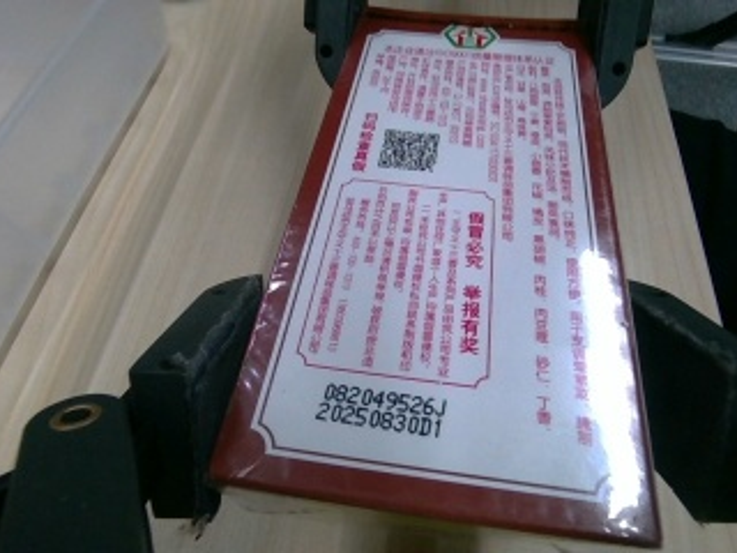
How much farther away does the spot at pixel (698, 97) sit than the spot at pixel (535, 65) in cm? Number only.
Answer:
109.6
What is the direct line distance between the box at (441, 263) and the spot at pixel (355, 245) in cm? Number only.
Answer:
1.4
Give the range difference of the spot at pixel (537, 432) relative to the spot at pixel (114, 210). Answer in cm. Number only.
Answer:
-12.9
